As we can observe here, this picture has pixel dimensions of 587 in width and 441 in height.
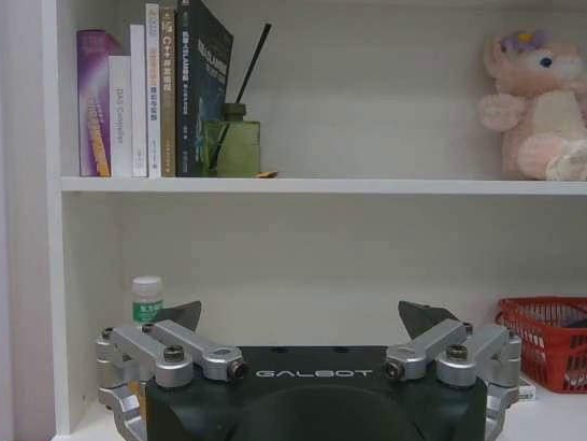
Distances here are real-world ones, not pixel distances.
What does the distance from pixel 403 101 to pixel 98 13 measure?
545mm

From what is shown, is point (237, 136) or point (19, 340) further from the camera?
point (19, 340)

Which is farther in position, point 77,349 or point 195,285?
point 195,285

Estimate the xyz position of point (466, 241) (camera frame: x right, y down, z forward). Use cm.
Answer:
(33.7, 4.0, 83.8)

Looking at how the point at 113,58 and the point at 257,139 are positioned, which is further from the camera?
the point at 257,139

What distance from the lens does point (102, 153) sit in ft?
1.913

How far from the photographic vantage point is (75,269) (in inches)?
22.69

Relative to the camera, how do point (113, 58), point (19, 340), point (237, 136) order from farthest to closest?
point (19, 340) → point (237, 136) → point (113, 58)

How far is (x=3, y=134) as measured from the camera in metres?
0.739

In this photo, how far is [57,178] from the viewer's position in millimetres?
524

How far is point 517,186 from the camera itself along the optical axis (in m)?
0.505

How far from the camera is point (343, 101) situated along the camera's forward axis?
2.586 ft

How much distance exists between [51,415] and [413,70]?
92.6cm

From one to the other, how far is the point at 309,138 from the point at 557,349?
1.771 feet

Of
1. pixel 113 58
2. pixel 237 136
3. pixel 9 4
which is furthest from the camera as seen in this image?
pixel 9 4

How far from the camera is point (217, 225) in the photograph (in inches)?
31.08

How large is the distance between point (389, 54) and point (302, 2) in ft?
0.611

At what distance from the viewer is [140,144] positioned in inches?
22.90

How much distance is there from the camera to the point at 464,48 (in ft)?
2.622

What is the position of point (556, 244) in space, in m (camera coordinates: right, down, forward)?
(0.523, 0.048, 0.857)

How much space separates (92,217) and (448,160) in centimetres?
64.0

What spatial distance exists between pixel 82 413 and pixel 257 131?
486mm

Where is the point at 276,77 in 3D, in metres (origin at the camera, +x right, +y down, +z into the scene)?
(-0.031, -0.263, 0.773)
